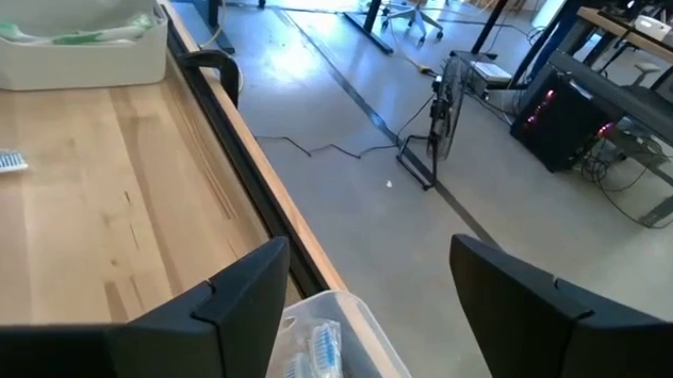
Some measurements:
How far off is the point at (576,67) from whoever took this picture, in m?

around 2.28 metres

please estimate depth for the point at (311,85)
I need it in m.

around 2.27 metres

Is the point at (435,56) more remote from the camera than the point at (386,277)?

yes

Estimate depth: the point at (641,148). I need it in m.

around 2.33 metres

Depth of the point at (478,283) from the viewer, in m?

around 0.09 metres

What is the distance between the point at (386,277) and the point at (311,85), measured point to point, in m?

around 1.41 metres

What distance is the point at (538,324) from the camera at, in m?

around 0.06 metres

